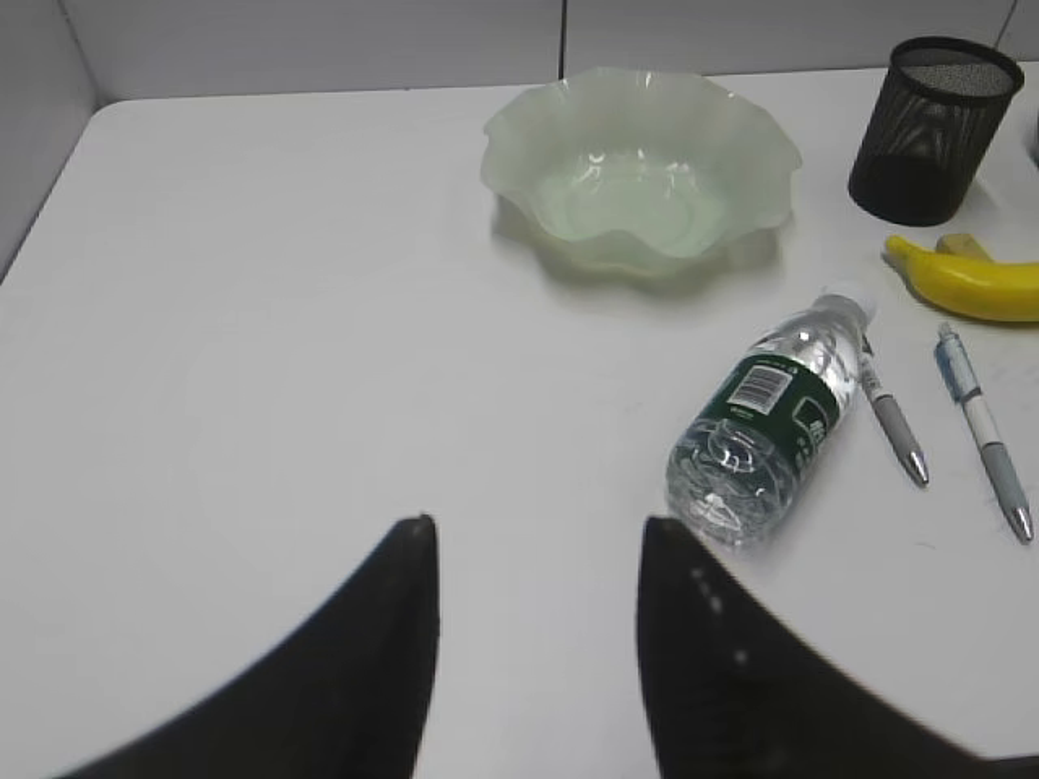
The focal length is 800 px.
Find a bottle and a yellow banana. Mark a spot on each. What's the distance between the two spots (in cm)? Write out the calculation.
Bottle: at (741, 461), depth ≈ 36.6 cm
Yellow banana: at (976, 288), depth ≈ 48.7 cm
Offset across the image ≈ 19.7 cm
Depth offset = 48.7 - 36.6 = 12.1 cm
Straight-line distance = sqrt(offset across the image^2 + depth offset^2) = sqrt(19.7^2 + 12.1^2) = 23.1 cm
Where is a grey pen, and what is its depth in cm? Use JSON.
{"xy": [953, 364], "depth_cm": 46.7}
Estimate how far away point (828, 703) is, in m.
0.072
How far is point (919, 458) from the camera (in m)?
0.426
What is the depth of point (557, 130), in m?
0.600
